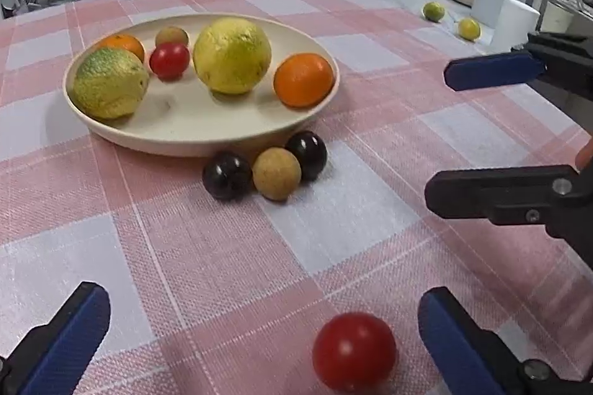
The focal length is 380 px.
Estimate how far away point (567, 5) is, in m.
0.766
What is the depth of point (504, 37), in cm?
62.6
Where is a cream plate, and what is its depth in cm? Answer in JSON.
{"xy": [180, 119], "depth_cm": 24.3}
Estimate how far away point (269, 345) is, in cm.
14.3
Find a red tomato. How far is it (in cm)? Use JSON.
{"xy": [353, 346], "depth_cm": 11.8}
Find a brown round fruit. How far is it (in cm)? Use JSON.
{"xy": [277, 167], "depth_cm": 19.1}
